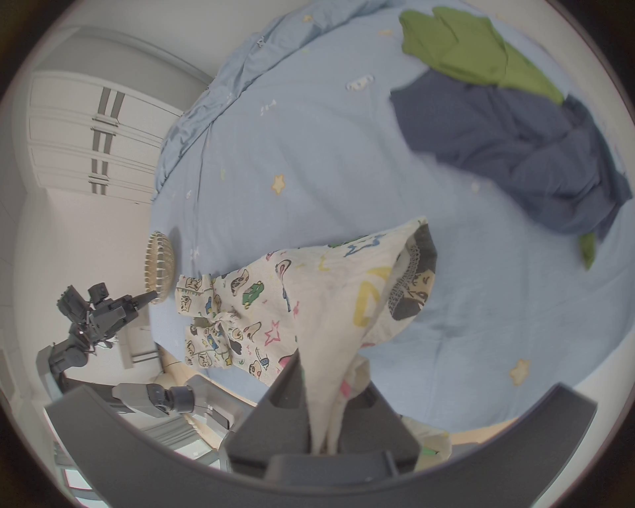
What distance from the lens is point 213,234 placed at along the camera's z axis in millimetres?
385

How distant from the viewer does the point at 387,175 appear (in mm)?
197

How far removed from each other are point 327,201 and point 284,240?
90 mm

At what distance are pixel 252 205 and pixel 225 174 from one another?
0.167 m

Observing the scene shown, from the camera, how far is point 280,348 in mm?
217

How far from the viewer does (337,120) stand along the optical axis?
23.7cm

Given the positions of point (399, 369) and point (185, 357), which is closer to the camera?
point (399, 369)

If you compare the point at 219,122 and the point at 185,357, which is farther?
the point at 219,122

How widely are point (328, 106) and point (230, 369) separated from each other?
0.584 meters

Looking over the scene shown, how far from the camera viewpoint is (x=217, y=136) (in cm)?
44.8

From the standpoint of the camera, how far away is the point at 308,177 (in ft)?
0.840

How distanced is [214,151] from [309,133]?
1.225 ft

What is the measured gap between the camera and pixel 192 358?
1.091 feet

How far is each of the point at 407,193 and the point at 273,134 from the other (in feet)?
0.968

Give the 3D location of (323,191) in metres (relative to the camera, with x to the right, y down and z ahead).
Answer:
(0.010, -0.090, 0.241)

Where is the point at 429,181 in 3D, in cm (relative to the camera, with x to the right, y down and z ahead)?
(13.4, -8.6, 17.1)

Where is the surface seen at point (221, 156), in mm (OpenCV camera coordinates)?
(-272, -278, 410)

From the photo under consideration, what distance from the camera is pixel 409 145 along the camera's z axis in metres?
0.180

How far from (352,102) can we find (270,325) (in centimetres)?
37.6

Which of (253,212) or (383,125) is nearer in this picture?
(383,125)

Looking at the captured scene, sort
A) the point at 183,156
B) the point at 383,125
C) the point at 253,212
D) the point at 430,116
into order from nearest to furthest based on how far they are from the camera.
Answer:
the point at 430,116, the point at 383,125, the point at 253,212, the point at 183,156

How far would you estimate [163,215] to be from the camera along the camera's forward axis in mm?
685

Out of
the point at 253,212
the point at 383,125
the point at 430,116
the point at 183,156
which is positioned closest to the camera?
the point at 430,116
